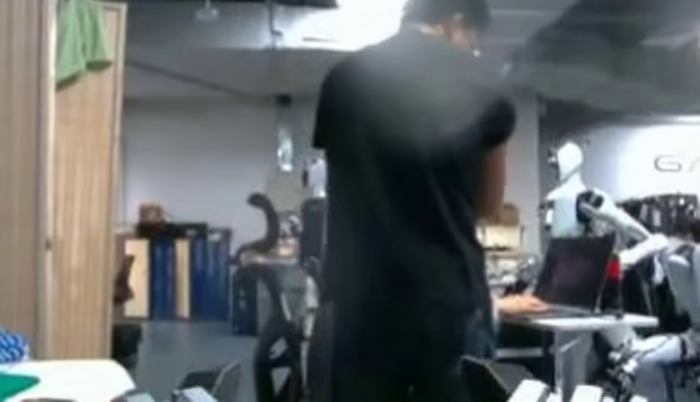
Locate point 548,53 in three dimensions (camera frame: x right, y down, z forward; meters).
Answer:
(1.768, -1.310, 5.461)

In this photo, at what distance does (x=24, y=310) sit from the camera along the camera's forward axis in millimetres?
2047

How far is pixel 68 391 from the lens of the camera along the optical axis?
0.95m

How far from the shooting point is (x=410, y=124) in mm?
1194

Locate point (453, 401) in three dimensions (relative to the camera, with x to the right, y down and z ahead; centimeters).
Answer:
(20.9, 40.4, 119.5)

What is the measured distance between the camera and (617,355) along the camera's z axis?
217.0 cm

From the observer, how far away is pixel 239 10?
509.0 cm

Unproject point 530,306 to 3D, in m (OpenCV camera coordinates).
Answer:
(0.583, 0.343, 1.942)

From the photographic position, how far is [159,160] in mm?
5463

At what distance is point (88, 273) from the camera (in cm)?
240.4

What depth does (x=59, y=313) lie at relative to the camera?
2.29m

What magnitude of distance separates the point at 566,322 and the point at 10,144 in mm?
1914

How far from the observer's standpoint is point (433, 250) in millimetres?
1195

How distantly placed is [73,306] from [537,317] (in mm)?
1762
